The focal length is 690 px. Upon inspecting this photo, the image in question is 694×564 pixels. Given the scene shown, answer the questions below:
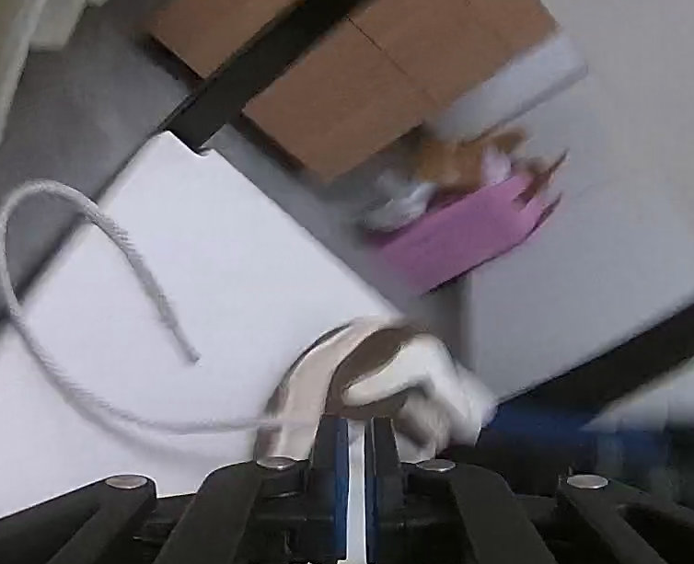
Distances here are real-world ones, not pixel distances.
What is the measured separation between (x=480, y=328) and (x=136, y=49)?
730 mm

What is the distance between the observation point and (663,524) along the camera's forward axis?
8.0cm

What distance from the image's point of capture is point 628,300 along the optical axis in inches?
37.83

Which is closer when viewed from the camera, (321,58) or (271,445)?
(271,445)

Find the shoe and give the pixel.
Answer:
[312,389]

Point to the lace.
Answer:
(41, 359)

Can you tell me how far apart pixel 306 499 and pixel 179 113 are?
0.942ft

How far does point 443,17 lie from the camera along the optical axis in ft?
2.96

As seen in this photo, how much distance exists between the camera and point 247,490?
3.76 inches

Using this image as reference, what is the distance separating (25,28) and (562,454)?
458 millimetres

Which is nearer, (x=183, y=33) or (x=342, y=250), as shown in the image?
(x=183, y=33)

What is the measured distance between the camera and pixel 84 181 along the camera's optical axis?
0.82m

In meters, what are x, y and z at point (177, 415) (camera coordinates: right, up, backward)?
(-0.070, -0.055, -0.277)

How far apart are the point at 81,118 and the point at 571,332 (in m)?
0.77

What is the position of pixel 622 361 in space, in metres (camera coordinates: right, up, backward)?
(0.192, -0.056, -0.454)

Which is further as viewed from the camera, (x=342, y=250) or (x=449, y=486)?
(x=342, y=250)

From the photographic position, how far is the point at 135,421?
0.836ft

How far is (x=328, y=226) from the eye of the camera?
3.903 feet

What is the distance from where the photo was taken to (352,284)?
422mm
